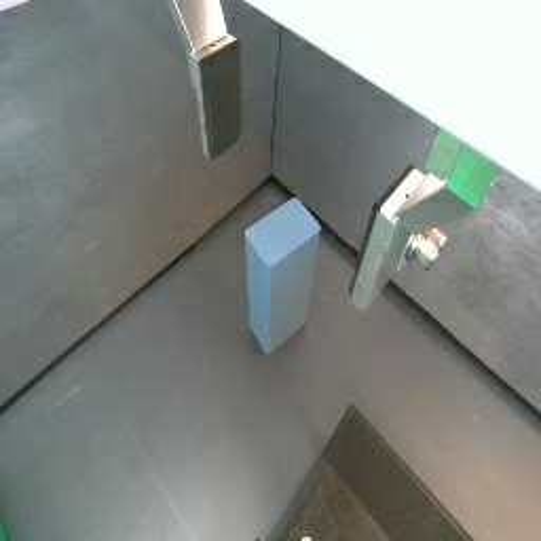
From the viewpoint of this photo, point (225, 491) is 255 millimeters away.
The distance between the lens and point (282, 453) is 268 millimeters.
Between point (225, 491) and point (305, 349), the distance is 115 millimeters.
Point (174, 512) appears at a camera distance of 248 millimeters.
From the lens, point (408, 396) is about 291 millimeters away.
The straight-line distance between point (282, 453) and point (400, 288) is 177 millimeters.
